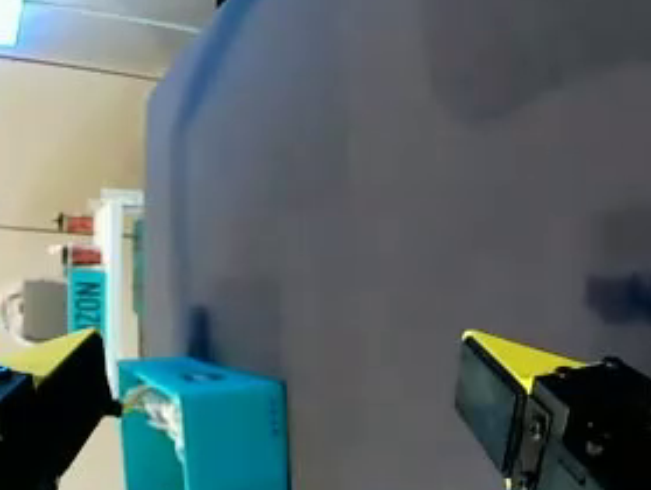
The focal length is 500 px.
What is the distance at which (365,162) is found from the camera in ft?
1.629

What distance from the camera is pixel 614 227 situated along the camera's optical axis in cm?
28.8

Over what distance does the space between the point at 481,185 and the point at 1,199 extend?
2281 mm

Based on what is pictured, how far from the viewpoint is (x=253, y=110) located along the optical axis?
0.703m

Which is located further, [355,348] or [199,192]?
[199,192]

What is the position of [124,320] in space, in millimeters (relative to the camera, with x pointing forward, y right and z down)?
(1951, -831, 344)

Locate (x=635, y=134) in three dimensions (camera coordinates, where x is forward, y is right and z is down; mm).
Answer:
(270, 204, -62)

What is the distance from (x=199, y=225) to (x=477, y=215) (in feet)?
1.951

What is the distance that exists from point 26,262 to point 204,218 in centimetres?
173.8

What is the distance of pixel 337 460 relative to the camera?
52.7cm

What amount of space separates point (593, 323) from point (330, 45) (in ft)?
1.375

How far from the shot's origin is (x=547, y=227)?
0.332 meters

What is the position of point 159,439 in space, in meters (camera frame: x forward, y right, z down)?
(0.859, -0.303, 0.385)

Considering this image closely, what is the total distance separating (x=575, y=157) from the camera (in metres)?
0.310

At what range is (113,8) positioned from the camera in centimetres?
223.0

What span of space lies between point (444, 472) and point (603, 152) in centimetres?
29.4

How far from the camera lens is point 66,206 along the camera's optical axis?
2.154m

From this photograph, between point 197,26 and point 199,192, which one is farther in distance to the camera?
point 197,26

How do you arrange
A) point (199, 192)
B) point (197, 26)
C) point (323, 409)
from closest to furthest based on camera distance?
point (323, 409), point (199, 192), point (197, 26)

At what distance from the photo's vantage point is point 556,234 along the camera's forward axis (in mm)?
325

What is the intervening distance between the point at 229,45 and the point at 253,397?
0.570 m

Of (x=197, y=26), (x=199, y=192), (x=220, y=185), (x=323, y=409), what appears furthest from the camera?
(x=197, y=26)

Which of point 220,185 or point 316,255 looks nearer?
point 316,255
